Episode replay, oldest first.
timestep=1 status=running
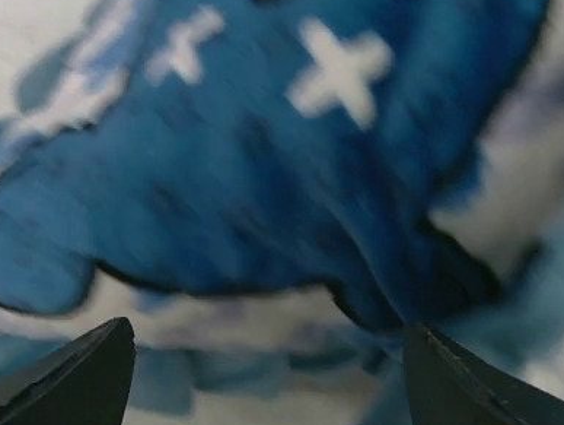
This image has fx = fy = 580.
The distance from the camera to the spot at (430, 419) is 11.7cm.
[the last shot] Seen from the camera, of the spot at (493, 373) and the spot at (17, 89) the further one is the spot at (17, 89).
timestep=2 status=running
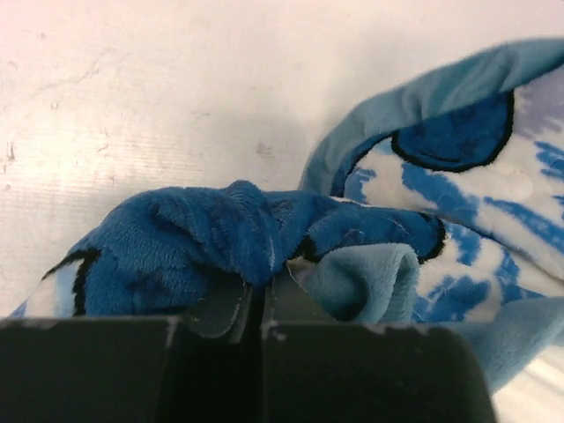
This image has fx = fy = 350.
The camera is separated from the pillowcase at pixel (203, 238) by 10.6cm.
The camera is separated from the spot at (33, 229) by 24.3cm.
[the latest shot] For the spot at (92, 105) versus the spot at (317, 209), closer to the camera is the spot at (317, 209).
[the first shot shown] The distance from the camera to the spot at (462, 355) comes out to 10.9cm.
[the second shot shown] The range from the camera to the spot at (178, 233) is 10.8cm.
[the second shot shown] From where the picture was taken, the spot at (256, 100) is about 30.1cm away.
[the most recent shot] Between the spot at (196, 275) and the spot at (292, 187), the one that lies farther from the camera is the spot at (292, 187).
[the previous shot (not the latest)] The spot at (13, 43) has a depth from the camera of 29.3cm.
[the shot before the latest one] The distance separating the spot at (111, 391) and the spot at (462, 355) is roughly 7.8cm.
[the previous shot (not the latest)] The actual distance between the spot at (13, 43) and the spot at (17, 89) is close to 2.4cm.
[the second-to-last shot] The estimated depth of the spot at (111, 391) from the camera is 12.6cm.
